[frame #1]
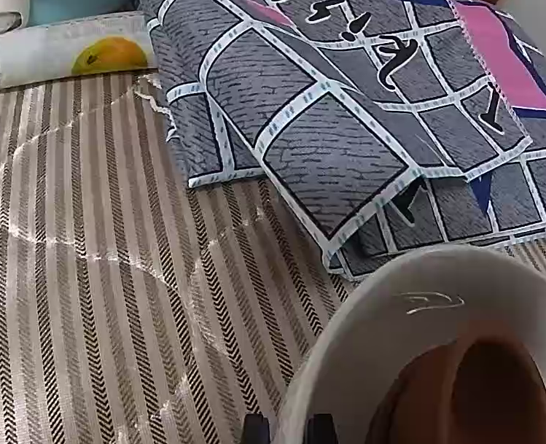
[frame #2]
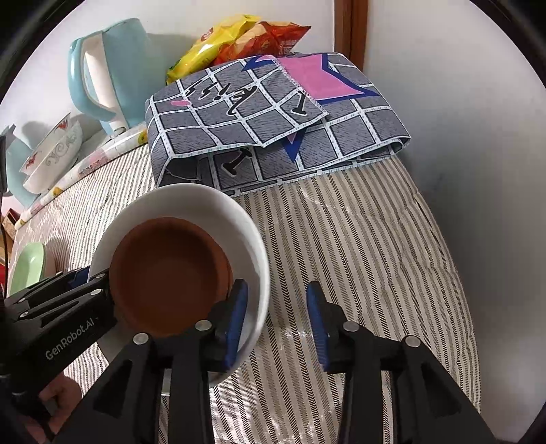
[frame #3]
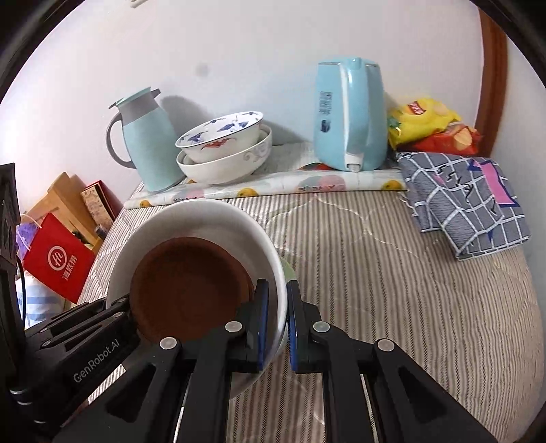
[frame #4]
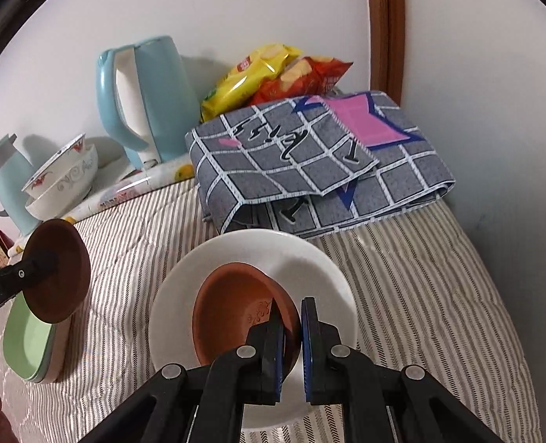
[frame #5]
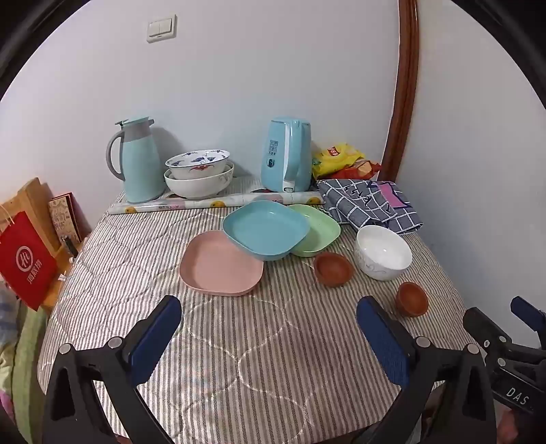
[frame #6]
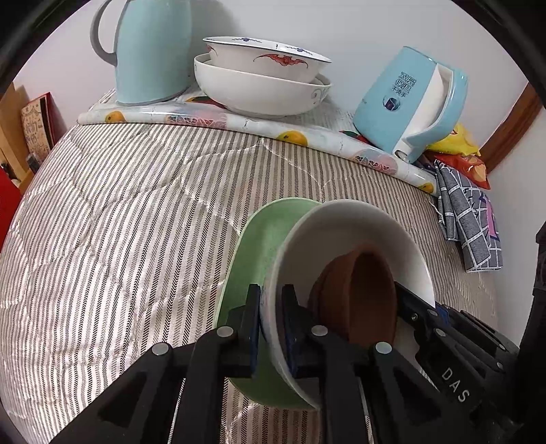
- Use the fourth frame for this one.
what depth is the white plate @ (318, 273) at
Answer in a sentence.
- The distance from the camera to the white plate @ (318, 273) is 14.1 cm.
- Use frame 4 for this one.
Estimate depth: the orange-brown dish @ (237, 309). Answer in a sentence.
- The orange-brown dish @ (237, 309) appears at a camera distance of 12.4 cm.
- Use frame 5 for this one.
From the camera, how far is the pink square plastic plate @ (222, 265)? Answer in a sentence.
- The pink square plastic plate @ (222, 265) is at a depth of 36.9 cm.
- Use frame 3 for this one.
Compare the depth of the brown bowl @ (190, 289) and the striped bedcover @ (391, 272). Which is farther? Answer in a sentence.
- Depth comparison of the brown bowl @ (190, 289) and the striped bedcover @ (391, 272): the farther is the striped bedcover.
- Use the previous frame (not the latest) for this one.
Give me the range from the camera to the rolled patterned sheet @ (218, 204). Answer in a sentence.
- From where the picture was taken, the rolled patterned sheet @ (218, 204) is about 50.3 cm away.
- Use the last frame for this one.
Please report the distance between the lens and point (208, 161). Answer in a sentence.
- Point (208, 161) lies at roughly 20.5 cm from the camera.
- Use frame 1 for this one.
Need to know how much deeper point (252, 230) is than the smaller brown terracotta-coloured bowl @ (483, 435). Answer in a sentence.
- The depth of point (252, 230) exceeds that of the smaller brown terracotta-coloured bowl @ (483, 435) by 7.0 cm.
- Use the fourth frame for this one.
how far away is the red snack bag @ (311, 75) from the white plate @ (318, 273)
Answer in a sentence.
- The direct distance between the white plate @ (318, 273) and the red snack bag @ (311, 75) works out to 24.7 cm.
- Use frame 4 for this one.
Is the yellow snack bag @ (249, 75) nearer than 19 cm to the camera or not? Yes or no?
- No.
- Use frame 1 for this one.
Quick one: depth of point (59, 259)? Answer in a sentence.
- The picture puts point (59, 259) at a depth of 15.3 cm.
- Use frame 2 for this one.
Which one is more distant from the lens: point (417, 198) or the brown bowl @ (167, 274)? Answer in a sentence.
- Seen from the camera, of point (417, 198) and the brown bowl @ (167, 274) the further one is point (417, 198).
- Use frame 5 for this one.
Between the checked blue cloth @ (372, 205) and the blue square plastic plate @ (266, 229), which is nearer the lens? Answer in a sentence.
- Checking the blue square plastic plate @ (266, 229) against the checked blue cloth @ (372, 205), the one with less depth is the blue square plastic plate.
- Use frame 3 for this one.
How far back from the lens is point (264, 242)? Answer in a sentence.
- From the lens, point (264, 242) is about 10.9 cm away.
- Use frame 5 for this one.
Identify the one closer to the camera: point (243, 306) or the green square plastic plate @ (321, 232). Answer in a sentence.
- In the comparison between point (243, 306) and the green square plastic plate @ (321, 232), the closer to the camera is point (243, 306).
